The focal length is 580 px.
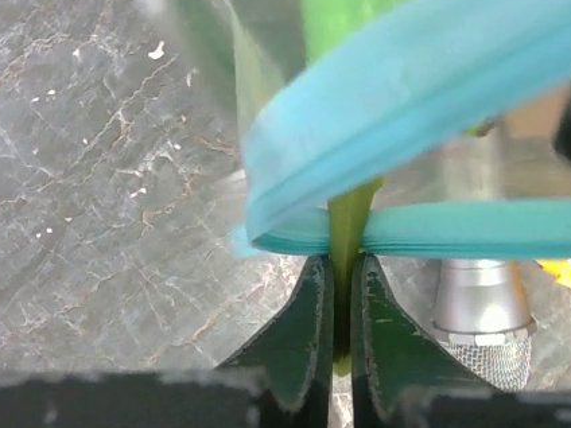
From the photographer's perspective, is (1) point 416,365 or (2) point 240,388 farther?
(1) point 416,365

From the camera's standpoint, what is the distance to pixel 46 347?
1.164 ft

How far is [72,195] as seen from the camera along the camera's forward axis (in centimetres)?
34.1

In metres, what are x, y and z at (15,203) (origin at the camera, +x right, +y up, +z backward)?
(-0.152, 0.006, -0.349)

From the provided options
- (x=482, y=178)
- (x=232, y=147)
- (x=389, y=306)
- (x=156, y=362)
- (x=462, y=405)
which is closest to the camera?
(x=462, y=405)

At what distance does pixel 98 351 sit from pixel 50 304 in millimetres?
39

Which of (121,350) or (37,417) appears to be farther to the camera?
(121,350)

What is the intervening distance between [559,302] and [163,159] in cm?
22.6

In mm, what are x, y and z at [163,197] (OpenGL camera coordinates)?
(-66, 10, -331)

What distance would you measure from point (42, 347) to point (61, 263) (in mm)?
52

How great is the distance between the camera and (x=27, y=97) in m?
0.34

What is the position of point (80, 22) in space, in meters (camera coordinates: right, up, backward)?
(-0.111, 0.105, -0.330)

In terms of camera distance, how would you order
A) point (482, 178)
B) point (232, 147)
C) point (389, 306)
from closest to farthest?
1. point (389, 306)
2. point (482, 178)
3. point (232, 147)

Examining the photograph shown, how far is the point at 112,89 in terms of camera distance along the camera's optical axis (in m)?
0.33

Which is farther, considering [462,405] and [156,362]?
[156,362]

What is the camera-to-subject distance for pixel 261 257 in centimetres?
32.3

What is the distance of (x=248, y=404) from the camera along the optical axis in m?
0.04

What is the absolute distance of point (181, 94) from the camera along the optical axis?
1.058 feet

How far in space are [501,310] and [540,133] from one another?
0.09 meters

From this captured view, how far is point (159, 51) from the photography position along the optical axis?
322mm

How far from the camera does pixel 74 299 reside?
0.35 metres

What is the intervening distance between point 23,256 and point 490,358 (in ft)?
0.86

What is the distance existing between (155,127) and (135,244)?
0.217 feet
